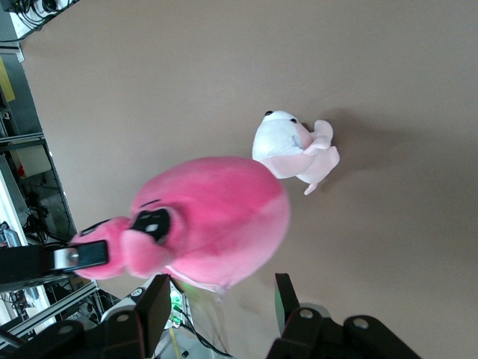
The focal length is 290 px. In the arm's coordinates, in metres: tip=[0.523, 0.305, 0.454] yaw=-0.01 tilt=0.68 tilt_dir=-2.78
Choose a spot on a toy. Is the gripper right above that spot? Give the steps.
Toy: pixel (216, 217)
Going straight down, the gripper lands at: (230, 278)
Gap right in the image ≈ -0.013 m
Gap up in the image ≈ 0.035 m
Image right, in the arm's axes = (cos(yaw), sin(yaw)) = (cos(-0.01), sin(-0.01)) = (1.000, -0.010)
Image up, in the arm's axes = (-sin(yaw), cos(yaw)) = (0.010, 1.000)
Move = gap right × image right + gap up × image up = -0.013 × (1.000, -0.010) + 0.035 × (0.010, 1.000) = (-0.013, 0.035) m
Goal = tip + move = (0.523, 0.305) + (-0.013, 0.035) = (0.510, 0.340) m
Length of the move = √((-0.013)² + 0.035²) = 0.037 m
Lined up (within 0.02 m)? 0.037 ≥ 0.02, so no
